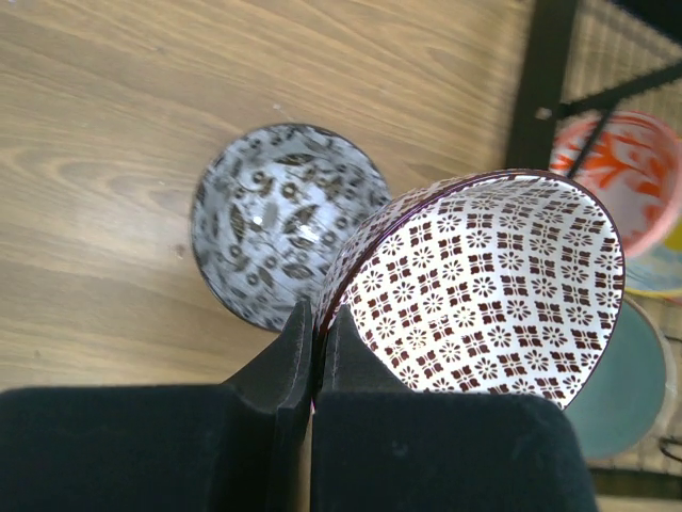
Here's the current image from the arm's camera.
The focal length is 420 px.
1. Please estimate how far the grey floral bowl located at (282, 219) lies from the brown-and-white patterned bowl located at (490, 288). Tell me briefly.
About 151 millimeters apart.
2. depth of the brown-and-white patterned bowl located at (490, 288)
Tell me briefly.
Looks like 169 millimeters.
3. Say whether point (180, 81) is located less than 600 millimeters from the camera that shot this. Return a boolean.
true
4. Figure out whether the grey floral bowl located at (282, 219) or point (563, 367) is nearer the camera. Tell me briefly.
I'd say point (563, 367).
